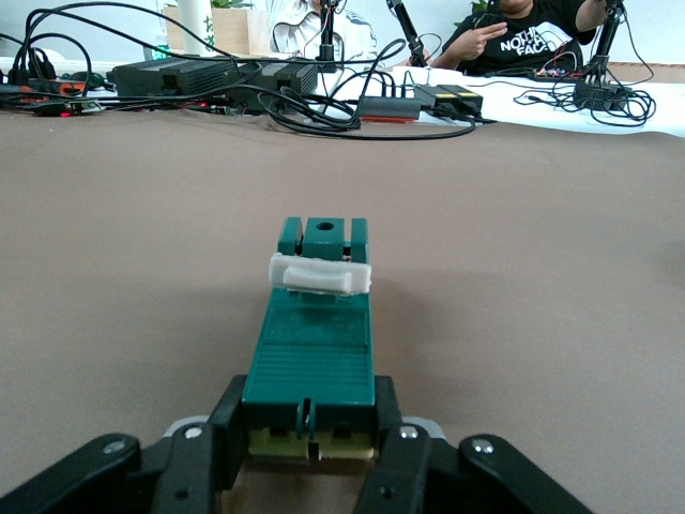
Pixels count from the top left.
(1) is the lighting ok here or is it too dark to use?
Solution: The lighting is fine, the scene is bright enough to see the work surface and the parts clearly.
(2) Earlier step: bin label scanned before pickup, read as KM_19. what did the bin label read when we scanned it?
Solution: The bin label read KM_19.
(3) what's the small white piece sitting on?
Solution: It's on top of the green plastic part, toward its far end.
(4) Compute the depth difference, point [140, 224] minus point [447, 342]. Measure in cm. Reply in plain English.
Solution: Looks like 10.2 cm.
(5) What is the depth value of the point seen at [313, 343] in cm? Reply in plain English.
Solution: I'd say 15.3 cm.
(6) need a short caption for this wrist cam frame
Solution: A robot gripper's view over a brown work surface, with a green plastic part up close and cables and people in the background.
(7) Looking at this photo, what's the depth of point [566, 410] in cm? Reply in plain English.
Solution: 16.5 cm or so.
(8) For point [319, 460] and point [35, 260], which is farther from the camera? Reply in plain English.
Solution: Point [35, 260] lies farther out.
